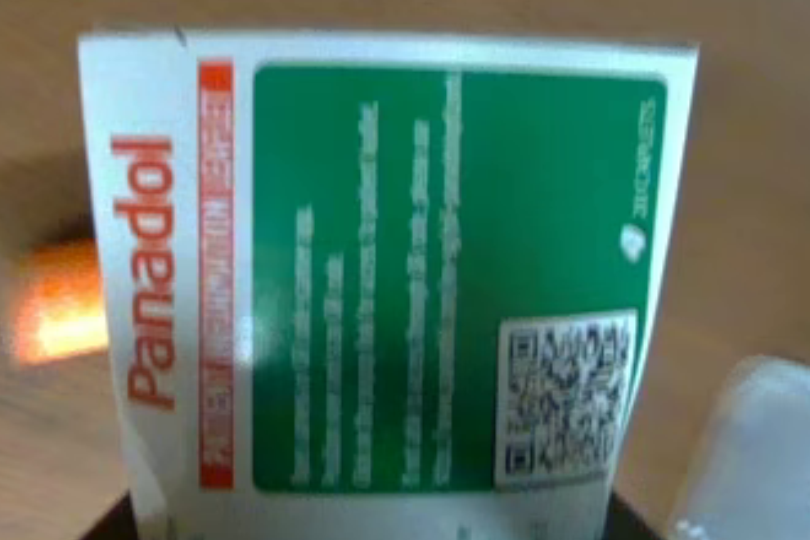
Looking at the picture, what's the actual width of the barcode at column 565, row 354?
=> Something like 1.1 centimeters.
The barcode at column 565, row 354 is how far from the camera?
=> It's roughly 6.5 centimeters from the lens.
